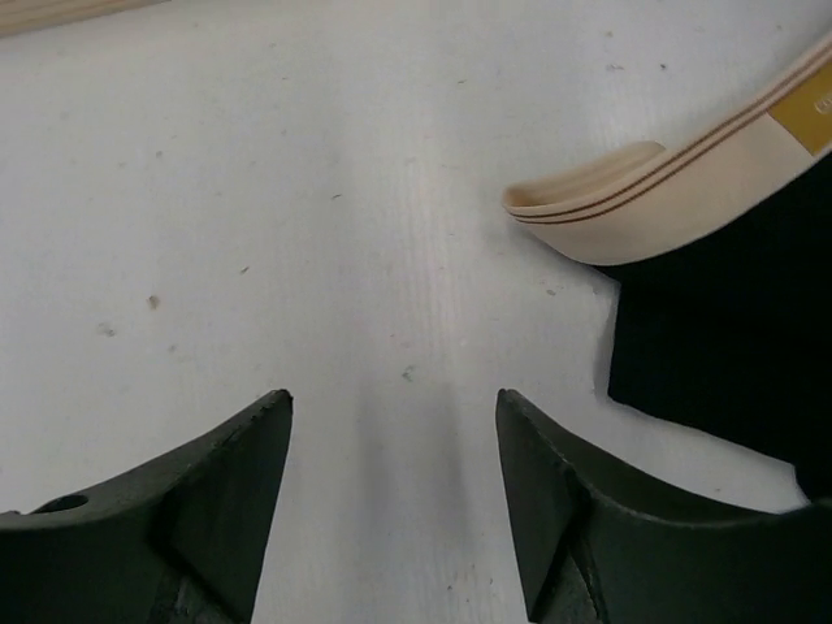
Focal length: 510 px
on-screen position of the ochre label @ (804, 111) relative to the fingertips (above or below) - Above
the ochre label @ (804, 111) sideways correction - Right by 6.3 inches
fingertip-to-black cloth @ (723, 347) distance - 5.4 inches
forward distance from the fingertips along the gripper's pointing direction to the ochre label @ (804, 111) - 4.4 inches
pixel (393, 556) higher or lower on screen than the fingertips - Lower
